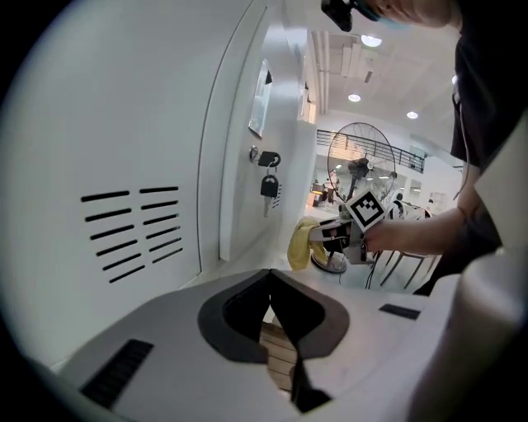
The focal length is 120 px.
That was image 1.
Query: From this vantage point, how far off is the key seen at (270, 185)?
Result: ~14.3 cm
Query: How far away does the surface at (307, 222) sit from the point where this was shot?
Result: ~30.5 cm
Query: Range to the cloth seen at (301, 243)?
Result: ~28.5 cm
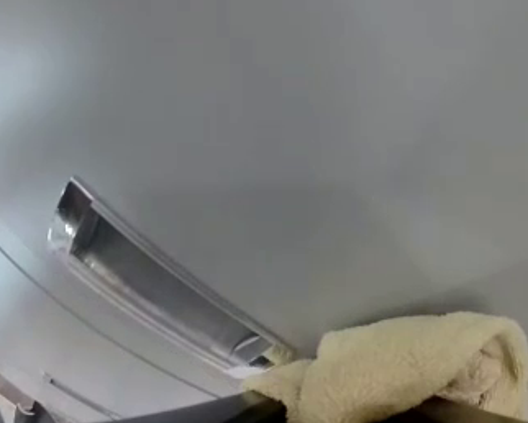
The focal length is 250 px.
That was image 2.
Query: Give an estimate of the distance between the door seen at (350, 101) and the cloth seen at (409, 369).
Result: ~7.8 cm
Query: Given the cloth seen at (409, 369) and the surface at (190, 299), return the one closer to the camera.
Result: The cloth seen at (409, 369)
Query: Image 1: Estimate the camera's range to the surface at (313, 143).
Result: ~37.1 cm
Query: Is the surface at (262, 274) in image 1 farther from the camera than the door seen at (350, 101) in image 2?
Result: Yes
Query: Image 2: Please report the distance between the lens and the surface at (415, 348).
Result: ~5.9 cm
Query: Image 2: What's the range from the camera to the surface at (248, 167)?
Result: ~6.9 cm
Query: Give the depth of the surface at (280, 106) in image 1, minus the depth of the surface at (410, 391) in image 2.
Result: 14.3 cm
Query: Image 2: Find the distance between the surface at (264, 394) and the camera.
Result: ~7.8 cm
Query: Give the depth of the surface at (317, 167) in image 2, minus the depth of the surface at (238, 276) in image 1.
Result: -2.3 cm
